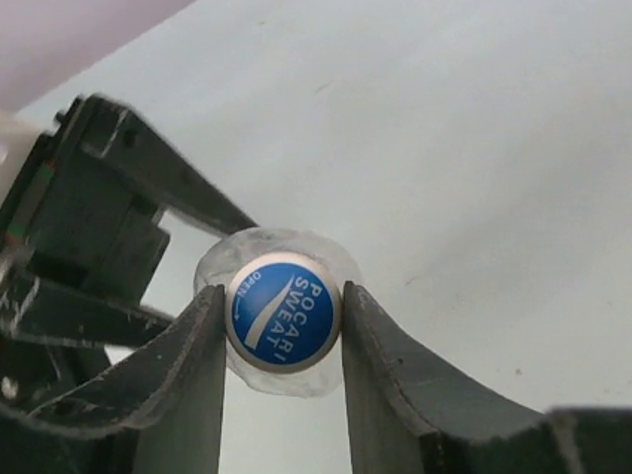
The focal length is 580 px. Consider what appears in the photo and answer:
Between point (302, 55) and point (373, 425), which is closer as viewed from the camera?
point (373, 425)

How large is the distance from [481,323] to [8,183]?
0.343m

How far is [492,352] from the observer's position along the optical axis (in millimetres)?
425

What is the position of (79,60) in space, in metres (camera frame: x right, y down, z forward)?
(-0.310, -0.232, 0.744)

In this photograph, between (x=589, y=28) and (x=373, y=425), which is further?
(x=589, y=28)

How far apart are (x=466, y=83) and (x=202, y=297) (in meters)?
0.488

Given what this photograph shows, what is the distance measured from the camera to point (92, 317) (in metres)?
0.215

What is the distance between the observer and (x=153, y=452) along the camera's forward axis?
0.068 meters

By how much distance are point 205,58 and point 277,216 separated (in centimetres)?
24.1

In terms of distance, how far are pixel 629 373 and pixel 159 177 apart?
13.61 inches

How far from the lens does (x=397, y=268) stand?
474 millimetres

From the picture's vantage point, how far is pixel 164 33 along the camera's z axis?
0.691 meters

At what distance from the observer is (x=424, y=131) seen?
53.9cm

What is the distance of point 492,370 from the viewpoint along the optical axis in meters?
0.419

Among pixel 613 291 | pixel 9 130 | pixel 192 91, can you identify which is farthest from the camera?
pixel 192 91

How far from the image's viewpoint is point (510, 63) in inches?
22.16

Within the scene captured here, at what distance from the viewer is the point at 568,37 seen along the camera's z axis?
56.5cm

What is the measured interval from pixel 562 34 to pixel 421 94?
0.150m

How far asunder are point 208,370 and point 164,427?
36 mm

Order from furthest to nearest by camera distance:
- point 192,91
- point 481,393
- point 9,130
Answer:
point 192,91
point 9,130
point 481,393

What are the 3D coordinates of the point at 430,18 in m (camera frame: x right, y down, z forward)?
(0.120, -0.231, 0.616)

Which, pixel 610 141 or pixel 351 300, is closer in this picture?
pixel 351 300

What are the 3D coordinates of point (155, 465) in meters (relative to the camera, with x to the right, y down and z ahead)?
(-0.019, 0.027, 0.068)
